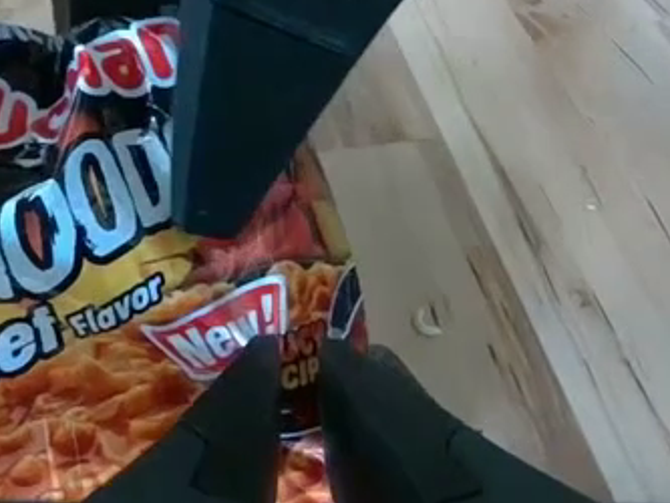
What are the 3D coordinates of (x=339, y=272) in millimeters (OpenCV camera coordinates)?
(0, 4, 110)

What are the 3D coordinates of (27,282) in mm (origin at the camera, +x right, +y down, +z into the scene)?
(-48, 5, 95)

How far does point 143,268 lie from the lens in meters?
0.102

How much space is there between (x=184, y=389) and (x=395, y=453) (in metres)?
0.043

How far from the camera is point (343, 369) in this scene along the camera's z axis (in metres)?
0.093

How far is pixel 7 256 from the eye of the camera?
0.094 meters

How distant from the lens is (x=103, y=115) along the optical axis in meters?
0.101

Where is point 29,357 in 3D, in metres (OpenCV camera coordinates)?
(-0.047, 0.016, 0.094)

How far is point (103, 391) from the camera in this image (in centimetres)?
9.7

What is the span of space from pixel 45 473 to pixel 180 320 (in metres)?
0.030

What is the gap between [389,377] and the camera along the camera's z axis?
0.091 meters

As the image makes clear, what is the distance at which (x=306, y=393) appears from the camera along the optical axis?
0.104 metres

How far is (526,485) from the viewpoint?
6.4 cm

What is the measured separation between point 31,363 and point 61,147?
0.034 m

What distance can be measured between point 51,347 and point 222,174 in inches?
1.49

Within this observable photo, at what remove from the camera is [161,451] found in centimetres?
6.4
